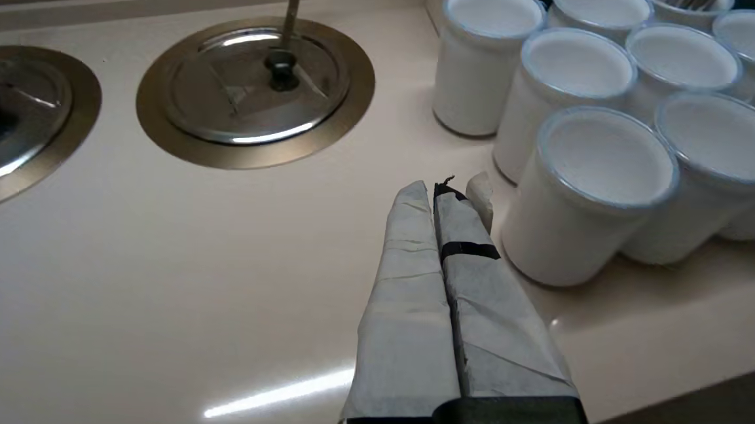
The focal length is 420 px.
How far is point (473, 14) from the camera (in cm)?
40.0
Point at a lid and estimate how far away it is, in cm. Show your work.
Pixel: (228, 106)
Endpoints: (165, 85), (348, 85)
Size in the image = 348 - 165 = 183 px
Real size ≈ 22.3 cm
Distance = focal length * real size / size in the image = 420 * 22.3 / 183 = 51.2 cm
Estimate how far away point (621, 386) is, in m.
0.346
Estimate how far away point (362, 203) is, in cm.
43.4
